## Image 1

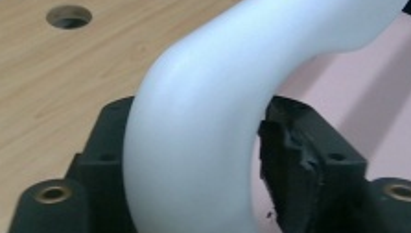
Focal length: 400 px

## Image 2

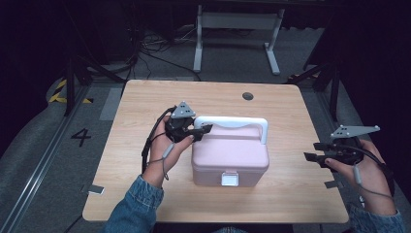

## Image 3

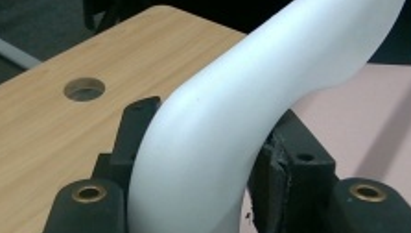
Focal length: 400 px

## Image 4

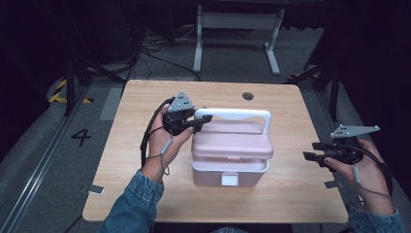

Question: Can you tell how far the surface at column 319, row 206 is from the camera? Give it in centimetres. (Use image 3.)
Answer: 8.3

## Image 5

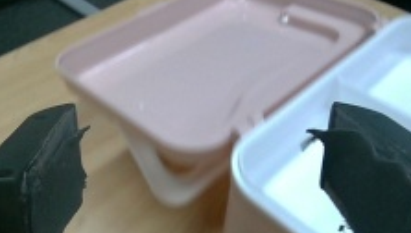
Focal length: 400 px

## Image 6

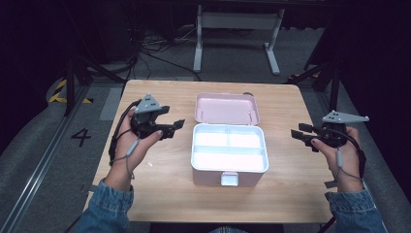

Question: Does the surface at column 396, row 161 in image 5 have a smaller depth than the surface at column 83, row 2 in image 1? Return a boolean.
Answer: True

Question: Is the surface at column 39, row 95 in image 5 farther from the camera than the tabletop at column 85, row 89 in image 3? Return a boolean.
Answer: False

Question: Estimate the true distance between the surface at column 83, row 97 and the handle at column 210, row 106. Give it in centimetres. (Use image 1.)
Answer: 30.5

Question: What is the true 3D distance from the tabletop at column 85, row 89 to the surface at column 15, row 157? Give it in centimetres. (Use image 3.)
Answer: 13.1

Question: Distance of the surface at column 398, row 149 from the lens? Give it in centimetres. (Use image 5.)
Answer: 8.5

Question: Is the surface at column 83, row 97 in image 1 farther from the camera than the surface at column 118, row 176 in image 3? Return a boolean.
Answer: True

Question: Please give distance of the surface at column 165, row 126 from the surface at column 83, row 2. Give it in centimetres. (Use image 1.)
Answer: 44.0

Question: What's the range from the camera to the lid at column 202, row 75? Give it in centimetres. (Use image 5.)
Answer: 30.9

